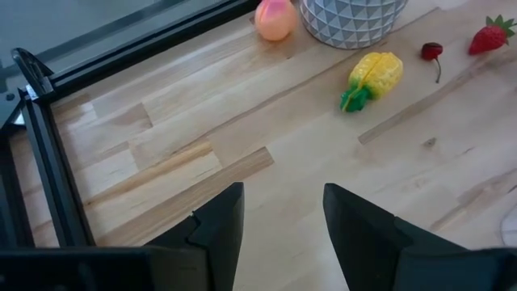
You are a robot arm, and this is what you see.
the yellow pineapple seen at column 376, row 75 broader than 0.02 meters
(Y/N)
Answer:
Y
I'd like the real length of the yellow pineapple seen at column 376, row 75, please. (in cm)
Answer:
8.0 centimeters
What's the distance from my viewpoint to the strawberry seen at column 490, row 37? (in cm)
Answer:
31.2 centimeters
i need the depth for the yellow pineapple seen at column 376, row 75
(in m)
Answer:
0.280 meters
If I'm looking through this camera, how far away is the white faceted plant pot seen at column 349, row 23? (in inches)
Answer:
11.7 inches
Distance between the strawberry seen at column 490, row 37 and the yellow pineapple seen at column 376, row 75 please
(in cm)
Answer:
16.6 centimeters
